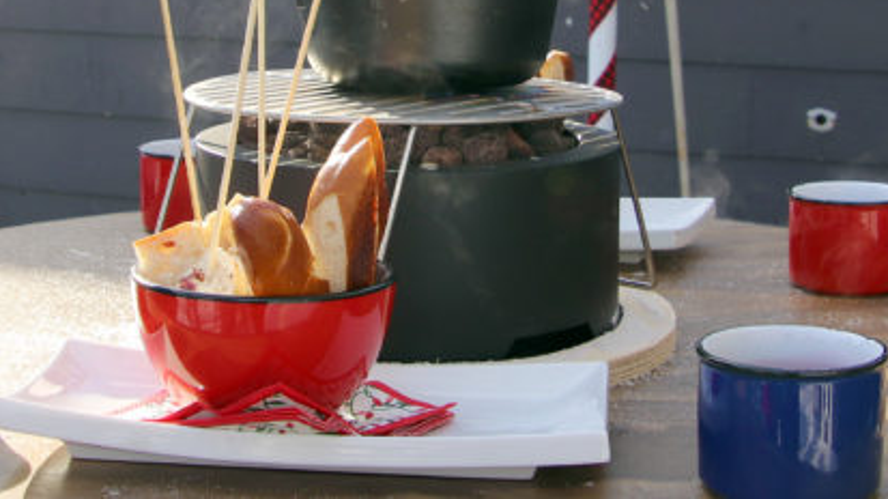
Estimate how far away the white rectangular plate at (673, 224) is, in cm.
165.4
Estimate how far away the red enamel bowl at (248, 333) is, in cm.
110.5
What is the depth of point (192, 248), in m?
1.125
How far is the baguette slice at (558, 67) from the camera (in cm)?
160.3
